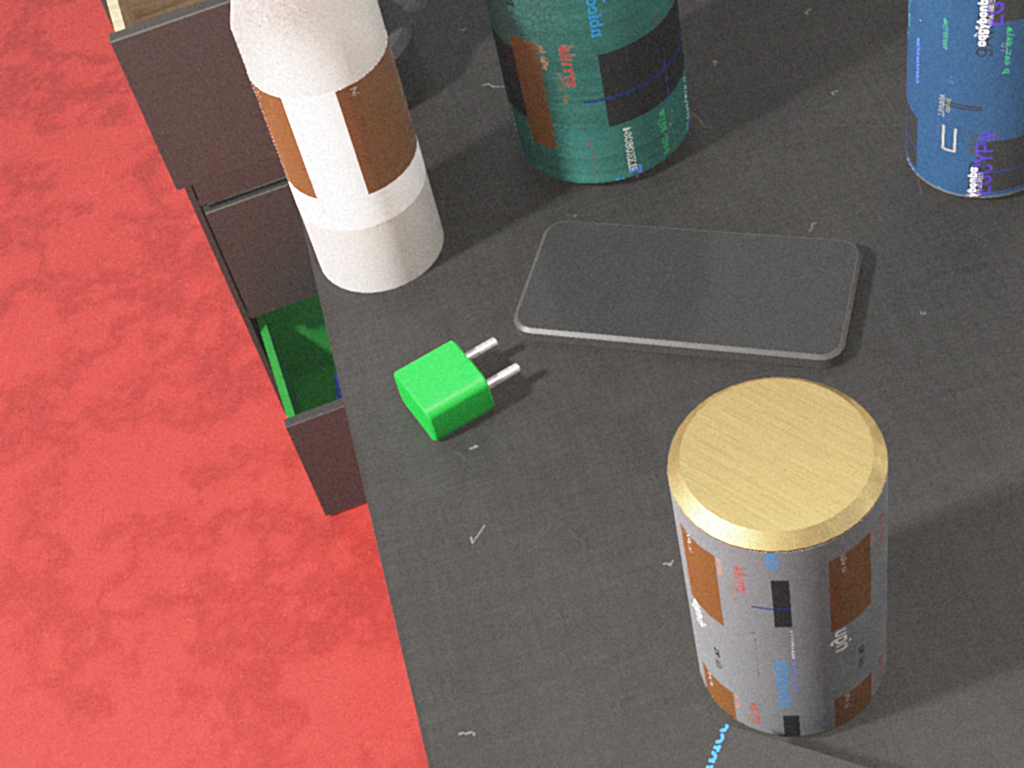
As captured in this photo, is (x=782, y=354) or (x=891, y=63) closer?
(x=782, y=354)

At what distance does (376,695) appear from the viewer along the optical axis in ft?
4.993

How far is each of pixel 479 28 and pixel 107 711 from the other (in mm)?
963

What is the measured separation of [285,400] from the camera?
161.3 centimetres

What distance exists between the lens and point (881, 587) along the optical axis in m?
0.506

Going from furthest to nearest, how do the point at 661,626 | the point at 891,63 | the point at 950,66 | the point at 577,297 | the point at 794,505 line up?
1. the point at 891,63
2. the point at 577,297
3. the point at 950,66
4. the point at 661,626
5. the point at 794,505

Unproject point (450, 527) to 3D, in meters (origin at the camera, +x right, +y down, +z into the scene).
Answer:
(-0.025, 0.057, 0.633)

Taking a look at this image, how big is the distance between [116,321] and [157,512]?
0.313 m

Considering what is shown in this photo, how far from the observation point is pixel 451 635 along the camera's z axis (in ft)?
1.969

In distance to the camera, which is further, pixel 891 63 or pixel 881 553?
pixel 891 63

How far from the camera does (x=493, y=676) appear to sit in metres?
0.586

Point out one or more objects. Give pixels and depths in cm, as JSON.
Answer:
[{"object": "can", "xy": [784, 551], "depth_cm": 46.0}]

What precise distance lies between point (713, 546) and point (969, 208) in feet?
0.964

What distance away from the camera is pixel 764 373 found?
0.656 m

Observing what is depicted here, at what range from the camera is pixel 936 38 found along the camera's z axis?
643mm

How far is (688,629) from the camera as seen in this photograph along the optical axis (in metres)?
0.584

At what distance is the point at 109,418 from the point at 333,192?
1.210 m

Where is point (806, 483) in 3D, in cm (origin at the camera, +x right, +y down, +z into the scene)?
(8.7, 2.9, 46.8)
